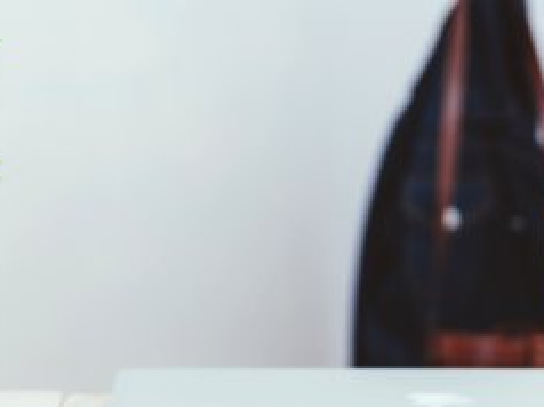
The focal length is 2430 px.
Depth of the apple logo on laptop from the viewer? ~113.1 centimetres
